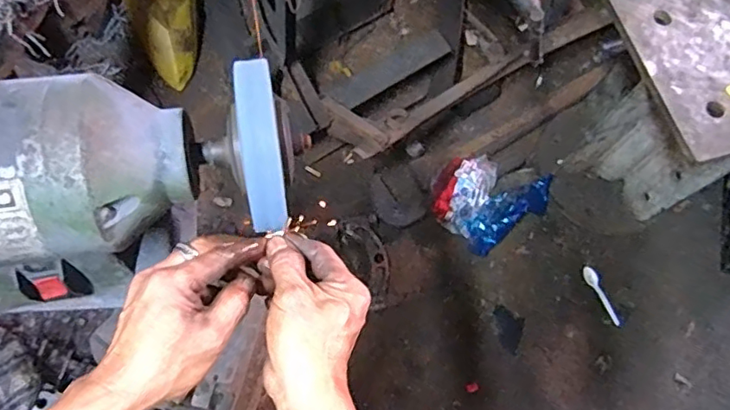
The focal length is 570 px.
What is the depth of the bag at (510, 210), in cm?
139.3
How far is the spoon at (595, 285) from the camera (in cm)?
136.2
